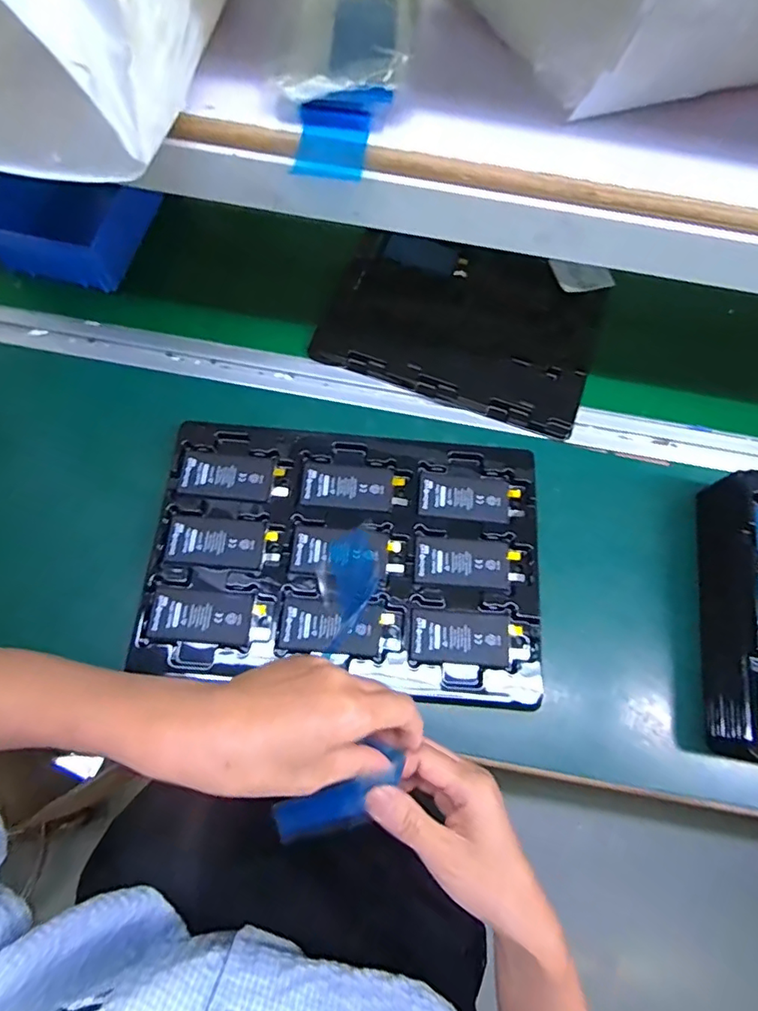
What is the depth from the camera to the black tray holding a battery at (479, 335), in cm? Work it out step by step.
Edges: (336, 285), (593, 359)
Physical size across the view ≈ 28.4 cm
Size in the image = √((593 − 336)² + (359 − 285)²) = 267 px
Focal length ≈ 520 px
Depth = focal length × physical size / size in the image = 520 × 28.4 / 267 = 55.3 cm
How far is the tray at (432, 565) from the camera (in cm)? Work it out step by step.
Edges: (151, 549), (538, 580)
Physical size across the view ≈ 34.2 cm
Size in the image = √((538 − 151)² + (580 − 549)²) = 388 px
Depth = focal length × physical size / size in the image = 520 × 34.2 / 388 = 45.8 cm
